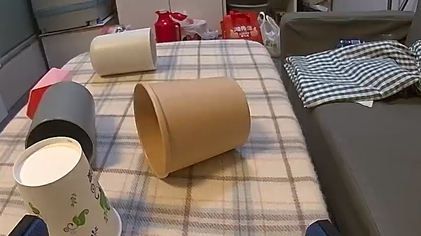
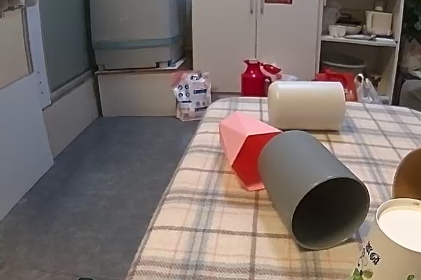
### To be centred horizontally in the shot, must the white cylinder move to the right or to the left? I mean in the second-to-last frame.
right

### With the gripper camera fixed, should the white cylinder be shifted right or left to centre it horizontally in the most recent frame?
left

